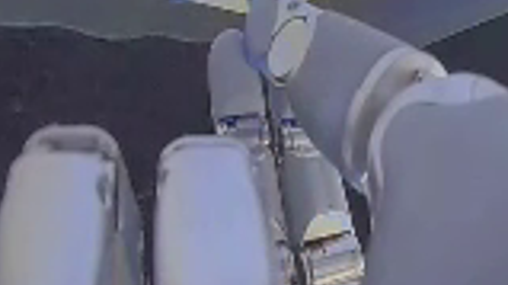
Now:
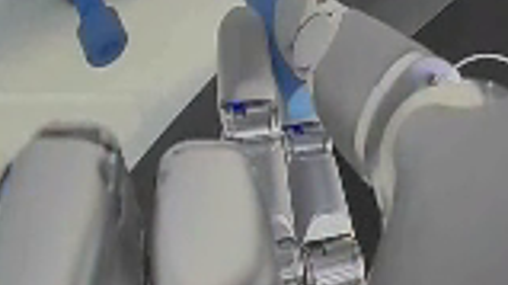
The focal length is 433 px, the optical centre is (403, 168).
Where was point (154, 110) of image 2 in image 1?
out of view
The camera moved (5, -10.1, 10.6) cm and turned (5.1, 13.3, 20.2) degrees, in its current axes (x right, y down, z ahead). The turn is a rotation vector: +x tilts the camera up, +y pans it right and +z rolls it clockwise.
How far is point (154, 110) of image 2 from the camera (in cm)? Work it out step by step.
Match in image 1: out of view, so can't triangulate
Depth by eye: about 20.7 cm
